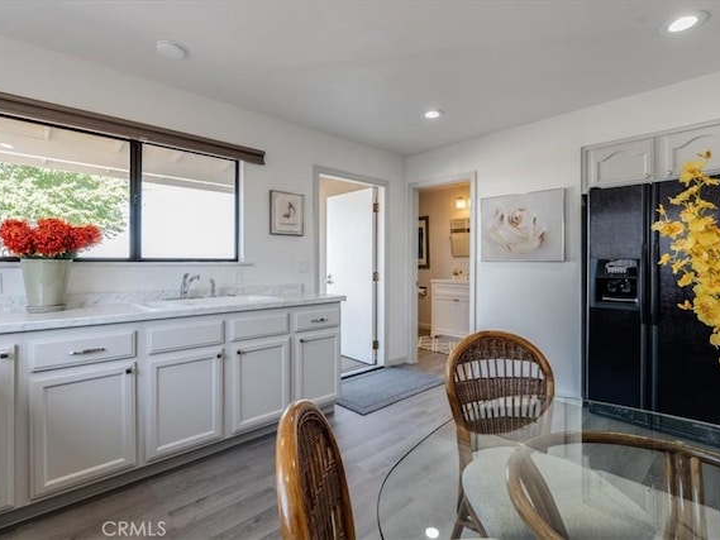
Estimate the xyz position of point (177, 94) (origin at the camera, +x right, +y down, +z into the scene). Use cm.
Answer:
(-134, -129, 278)

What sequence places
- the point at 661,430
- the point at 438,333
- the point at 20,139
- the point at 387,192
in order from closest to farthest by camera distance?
the point at 661,430 → the point at 20,139 → the point at 387,192 → the point at 438,333

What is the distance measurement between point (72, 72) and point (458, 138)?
125 inches

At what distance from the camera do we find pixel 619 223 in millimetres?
2601

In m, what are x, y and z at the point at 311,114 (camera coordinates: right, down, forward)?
(-0.41, -1.35, 3.24)

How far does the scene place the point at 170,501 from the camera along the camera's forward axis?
194 centimetres

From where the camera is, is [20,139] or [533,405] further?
[20,139]

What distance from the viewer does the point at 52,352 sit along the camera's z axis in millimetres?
1788

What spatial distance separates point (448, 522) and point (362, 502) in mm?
473

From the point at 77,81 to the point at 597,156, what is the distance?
12.4 feet

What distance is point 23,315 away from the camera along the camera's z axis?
197 cm

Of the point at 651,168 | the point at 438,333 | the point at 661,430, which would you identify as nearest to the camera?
the point at 661,430

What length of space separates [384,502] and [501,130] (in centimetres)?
338

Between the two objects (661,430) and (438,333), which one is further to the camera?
(438,333)

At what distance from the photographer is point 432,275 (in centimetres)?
645

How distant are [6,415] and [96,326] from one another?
481 mm

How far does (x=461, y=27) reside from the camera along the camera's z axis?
6.65ft

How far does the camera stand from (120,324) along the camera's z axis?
1.98 m

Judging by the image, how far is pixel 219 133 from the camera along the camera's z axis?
2.99 m

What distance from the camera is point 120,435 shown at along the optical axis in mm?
1967

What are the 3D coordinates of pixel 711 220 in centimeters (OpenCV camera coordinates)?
(76, -11, 79)

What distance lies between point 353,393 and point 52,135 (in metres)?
2.92

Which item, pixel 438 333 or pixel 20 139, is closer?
pixel 20 139
